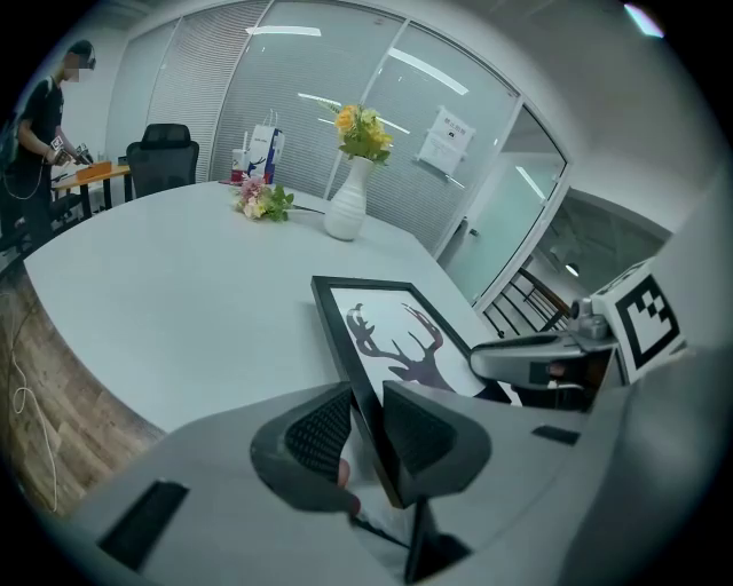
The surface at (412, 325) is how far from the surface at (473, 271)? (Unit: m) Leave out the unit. 2.32
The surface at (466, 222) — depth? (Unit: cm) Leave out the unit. 226
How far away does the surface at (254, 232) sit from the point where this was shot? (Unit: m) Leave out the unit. 0.30
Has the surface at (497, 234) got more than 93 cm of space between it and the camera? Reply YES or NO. YES
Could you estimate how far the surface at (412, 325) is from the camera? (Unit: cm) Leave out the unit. 17
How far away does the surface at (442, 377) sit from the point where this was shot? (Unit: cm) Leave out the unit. 14
